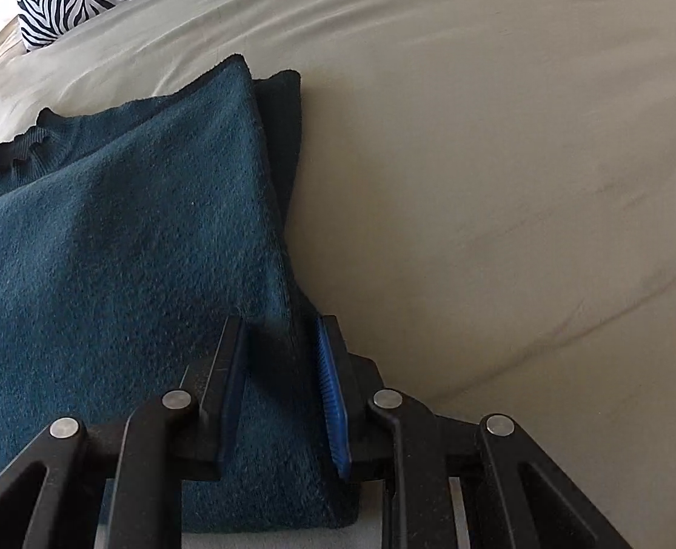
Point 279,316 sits 0.13 meters from the camera.
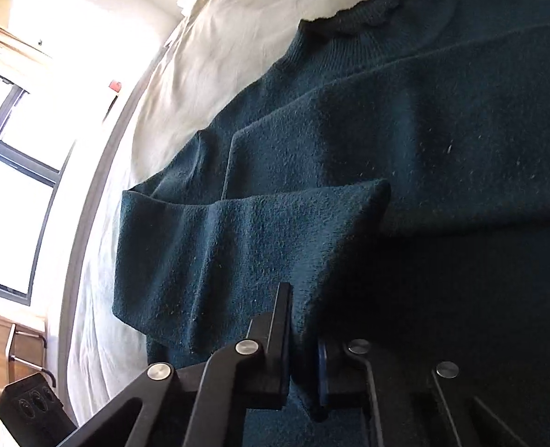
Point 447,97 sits 0.12 meters from the camera.
